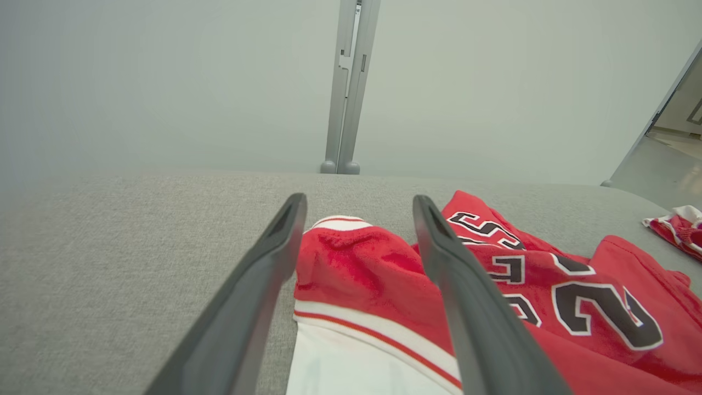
Query: Estimate how far from the lens the surface at column 601, row 102 is. Measure in cm.
Result: ~73 cm
Query: Could you estimate how far the surface at column 417, row 29 is from the camera? Measure in cm.
Result: ~57 cm
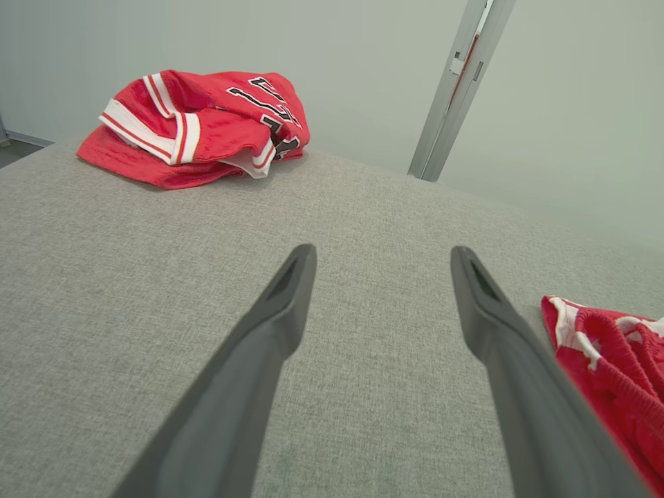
Query: Estimate how far from the lens the surface at column 89, row 110 is. Measure in cm.
Result: ~80 cm
Query: Could you estimate how far the surface at column 113, row 72 is from the camera? Measure in cm.
Result: ~74 cm
